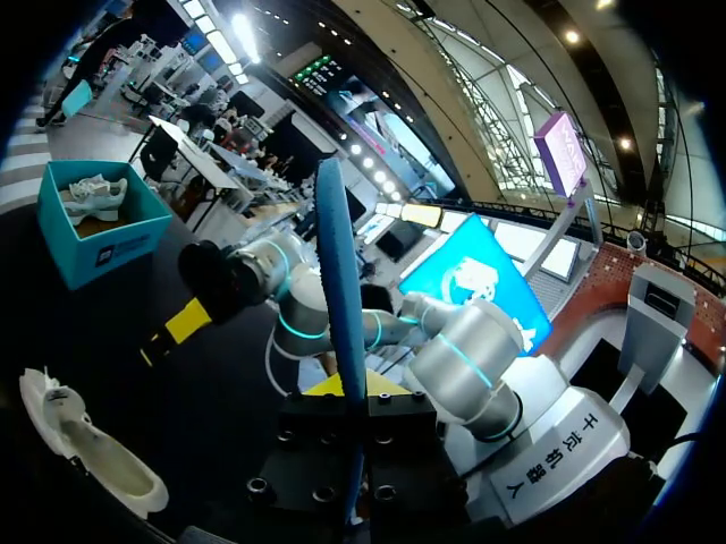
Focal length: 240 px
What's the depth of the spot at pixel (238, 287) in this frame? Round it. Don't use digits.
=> twenty-nine centimetres
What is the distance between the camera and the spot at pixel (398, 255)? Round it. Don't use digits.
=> five hundred seventy-one centimetres
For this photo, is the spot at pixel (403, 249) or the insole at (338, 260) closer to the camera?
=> the insole at (338, 260)
